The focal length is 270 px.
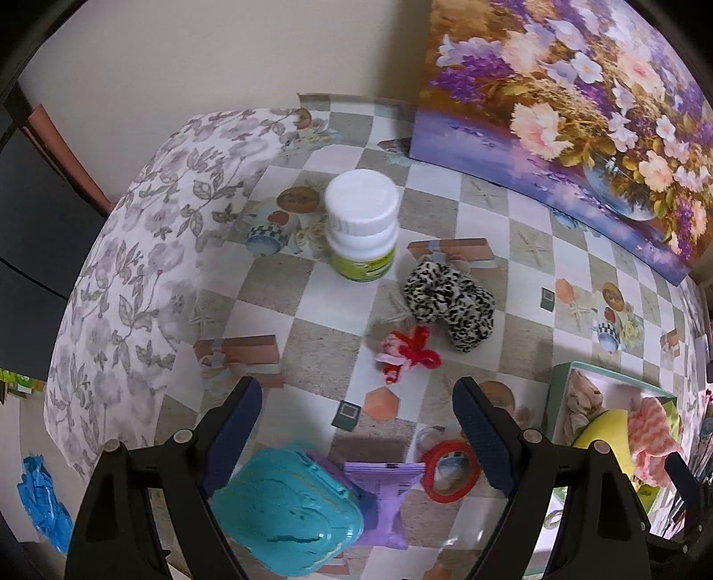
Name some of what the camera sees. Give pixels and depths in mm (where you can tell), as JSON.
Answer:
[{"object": "teal clamshell case", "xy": [285, 509], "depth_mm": 124}, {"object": "purple sachet", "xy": [385, 495], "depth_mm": 168}, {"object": "red-and-pink yarn hair tie", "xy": [408, 357]}, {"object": "white pill bottle", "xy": [361, 222], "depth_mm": 169}, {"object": "leopard-print scrunchie", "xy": [450, 304], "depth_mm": 217}, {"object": "red tape ring", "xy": [450, 468]}]

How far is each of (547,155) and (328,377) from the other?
1.196ft

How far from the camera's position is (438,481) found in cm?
20.2

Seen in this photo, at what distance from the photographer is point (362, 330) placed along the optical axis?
0.819ft

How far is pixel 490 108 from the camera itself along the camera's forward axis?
0.226 m

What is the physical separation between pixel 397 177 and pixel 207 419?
0.322 m

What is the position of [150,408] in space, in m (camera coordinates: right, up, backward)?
(-0.228, -0.113, -0.226)

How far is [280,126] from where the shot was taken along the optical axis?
1.176 ft

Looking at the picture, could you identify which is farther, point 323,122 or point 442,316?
point 323,122

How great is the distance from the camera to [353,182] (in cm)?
17.8

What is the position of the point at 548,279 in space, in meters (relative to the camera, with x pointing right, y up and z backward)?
(0.224, 0.031, -0.257)

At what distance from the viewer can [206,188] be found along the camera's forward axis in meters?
0.322

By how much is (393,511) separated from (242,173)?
0.421 m

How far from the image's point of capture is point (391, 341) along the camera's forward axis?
0.731ft

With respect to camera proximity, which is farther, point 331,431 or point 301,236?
point 301,236

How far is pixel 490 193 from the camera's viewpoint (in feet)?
0.979

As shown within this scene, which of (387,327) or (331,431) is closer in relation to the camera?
(331,431)

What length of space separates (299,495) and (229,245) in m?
0.265
